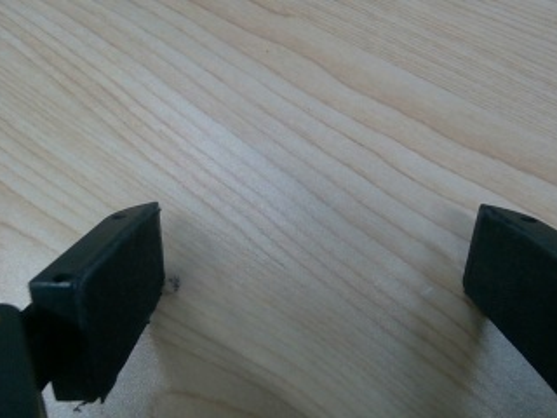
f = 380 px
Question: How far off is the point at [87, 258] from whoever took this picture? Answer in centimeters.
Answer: That's 6.4 cm.

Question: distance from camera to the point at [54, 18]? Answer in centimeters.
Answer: I'd say 15.3 cm.

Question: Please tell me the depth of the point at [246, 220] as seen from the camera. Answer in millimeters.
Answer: I'd estimate 111 mm.

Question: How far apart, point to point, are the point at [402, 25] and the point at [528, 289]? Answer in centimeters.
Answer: Roughly 11.8 cm.

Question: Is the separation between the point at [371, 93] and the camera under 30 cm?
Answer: Yes.

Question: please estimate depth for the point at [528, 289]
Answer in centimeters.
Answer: I'd estimate 7.1 cm.

